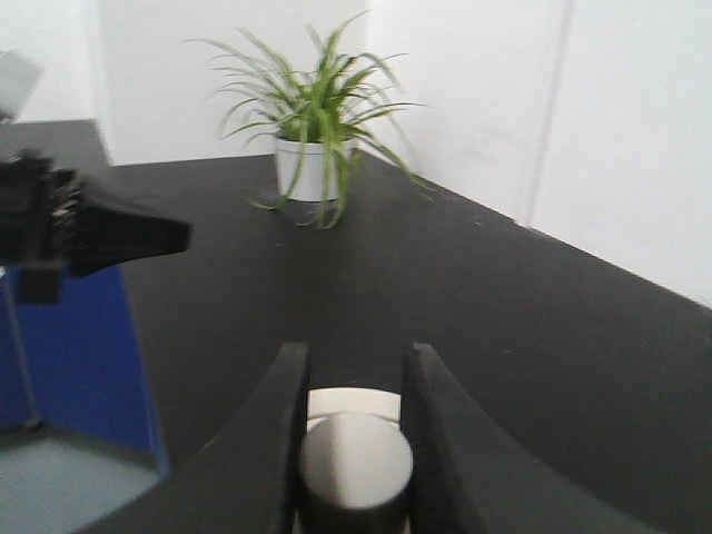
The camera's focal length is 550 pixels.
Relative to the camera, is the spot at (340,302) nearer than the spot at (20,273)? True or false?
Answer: false
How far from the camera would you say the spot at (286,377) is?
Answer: It's about 0.104 m away.
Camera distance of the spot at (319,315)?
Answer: It's 0.746 m away.
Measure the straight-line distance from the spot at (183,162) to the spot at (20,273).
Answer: Approximately 1.183 m.
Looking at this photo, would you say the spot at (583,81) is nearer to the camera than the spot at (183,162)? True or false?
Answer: true
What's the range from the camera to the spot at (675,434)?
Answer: It's about 0.559 m away.
